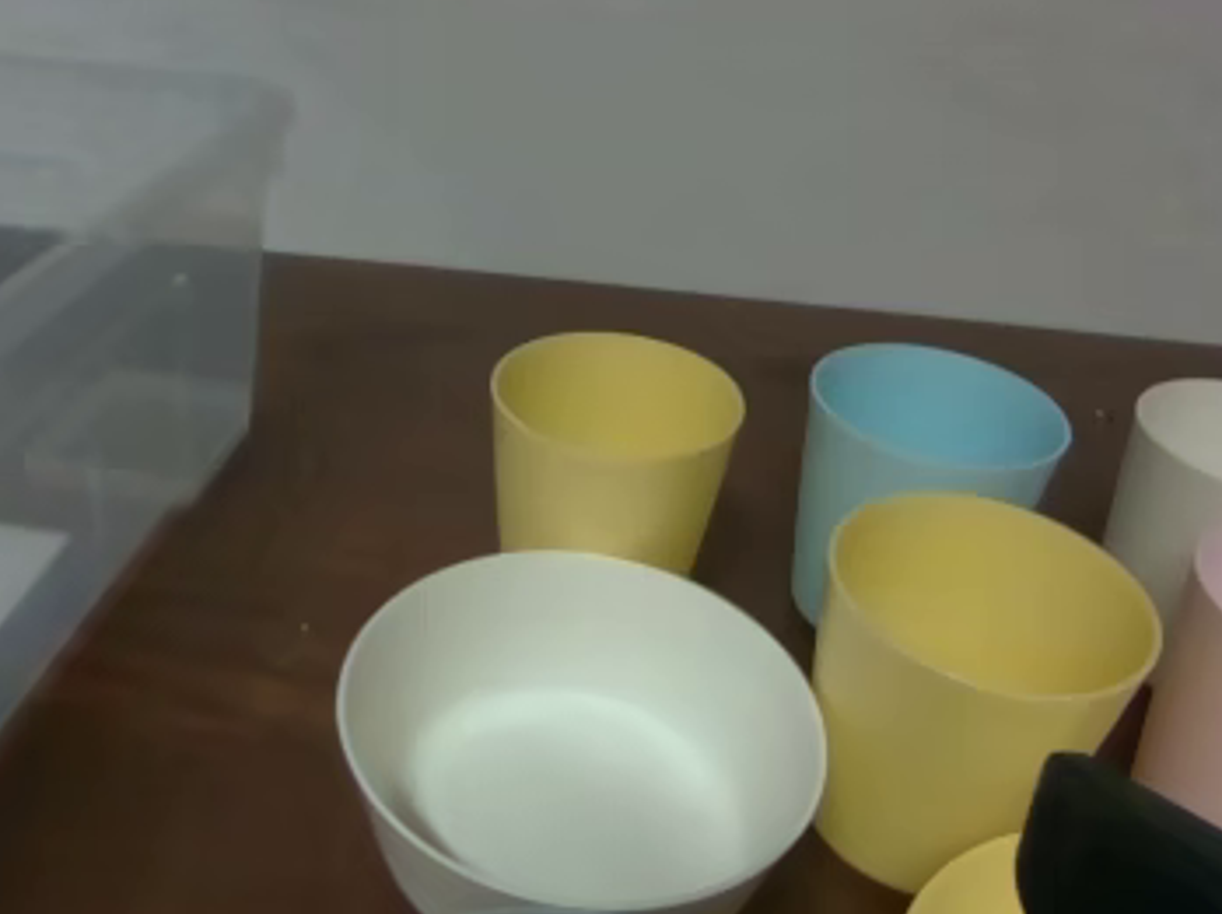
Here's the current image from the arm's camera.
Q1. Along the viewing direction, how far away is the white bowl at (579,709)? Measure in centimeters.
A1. Somewhere near 33.4 centimeters.

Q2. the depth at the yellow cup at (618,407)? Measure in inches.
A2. The camera is 14.9 inches from the yellow cup at (618,407).

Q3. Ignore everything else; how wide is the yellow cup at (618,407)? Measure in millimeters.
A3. I'd say 65 millimeters.

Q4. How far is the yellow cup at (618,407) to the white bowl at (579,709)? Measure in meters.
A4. Around 0.101 meters.

